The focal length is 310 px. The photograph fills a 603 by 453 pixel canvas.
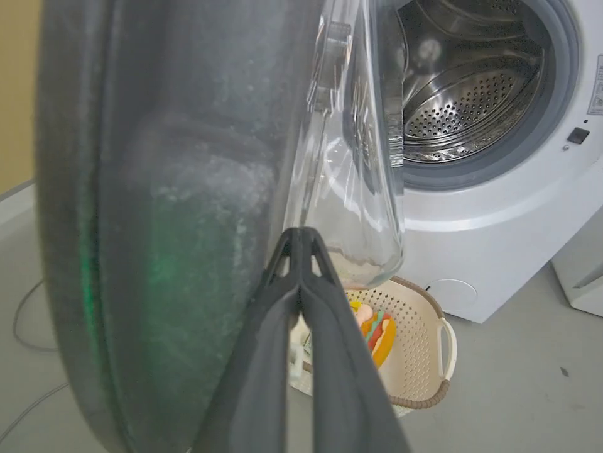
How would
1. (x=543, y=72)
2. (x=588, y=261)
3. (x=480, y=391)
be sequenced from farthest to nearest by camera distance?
(x=588, y=261)
(x=480, y=391)
(x=543, y=72)

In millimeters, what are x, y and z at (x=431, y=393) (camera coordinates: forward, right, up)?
(467, 199, -257)

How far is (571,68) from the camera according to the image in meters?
0.380

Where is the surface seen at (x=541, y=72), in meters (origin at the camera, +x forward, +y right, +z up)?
(0.413, 0.345, 0.222)

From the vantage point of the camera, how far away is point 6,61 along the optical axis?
2.054 feet

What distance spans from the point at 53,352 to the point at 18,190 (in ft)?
1.535

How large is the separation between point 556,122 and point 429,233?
267 mm

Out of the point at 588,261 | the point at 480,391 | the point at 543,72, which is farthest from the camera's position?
the point at 588,261

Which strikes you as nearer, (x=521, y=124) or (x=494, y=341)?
(x=521, y=124)

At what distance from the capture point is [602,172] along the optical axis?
432 mm

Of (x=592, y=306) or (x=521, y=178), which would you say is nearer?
(x=521, y=178)

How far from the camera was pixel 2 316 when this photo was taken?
58.7 centimetres

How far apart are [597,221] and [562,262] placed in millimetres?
159

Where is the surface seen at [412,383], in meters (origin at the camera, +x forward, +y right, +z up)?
(0.533, 0.192, -0.274)

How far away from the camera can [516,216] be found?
1.702 feet

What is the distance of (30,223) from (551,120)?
3.696 ft

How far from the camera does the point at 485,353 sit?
2.266 ft

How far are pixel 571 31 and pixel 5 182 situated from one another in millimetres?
1141

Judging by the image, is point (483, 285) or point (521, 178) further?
point (483, 285)

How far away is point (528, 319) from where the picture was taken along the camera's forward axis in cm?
78.4

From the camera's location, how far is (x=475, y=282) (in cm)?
63.7

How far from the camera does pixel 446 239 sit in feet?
1.931

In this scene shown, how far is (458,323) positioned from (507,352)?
12.3 centimetres
